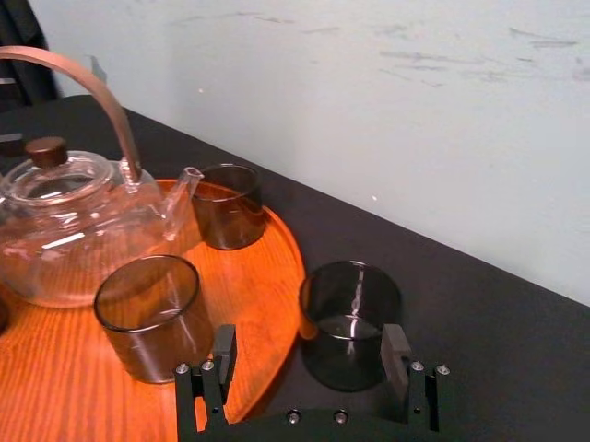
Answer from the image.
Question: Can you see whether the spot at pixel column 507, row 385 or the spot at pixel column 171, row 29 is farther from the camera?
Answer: The spot at pixel column 171, row 29 is the more distant one.

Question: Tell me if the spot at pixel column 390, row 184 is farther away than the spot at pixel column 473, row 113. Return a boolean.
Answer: True

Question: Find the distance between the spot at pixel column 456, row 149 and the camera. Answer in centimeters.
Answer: That's 31.6 cm.

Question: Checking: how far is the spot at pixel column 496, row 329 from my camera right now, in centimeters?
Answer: 27.8 cm from the camera.

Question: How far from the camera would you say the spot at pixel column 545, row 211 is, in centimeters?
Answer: I'd say 29.1 cm.

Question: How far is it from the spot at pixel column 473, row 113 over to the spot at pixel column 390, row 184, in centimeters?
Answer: About 11.0 cm.

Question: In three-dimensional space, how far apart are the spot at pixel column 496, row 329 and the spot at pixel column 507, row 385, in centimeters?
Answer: The distance is about 4.7 cm.

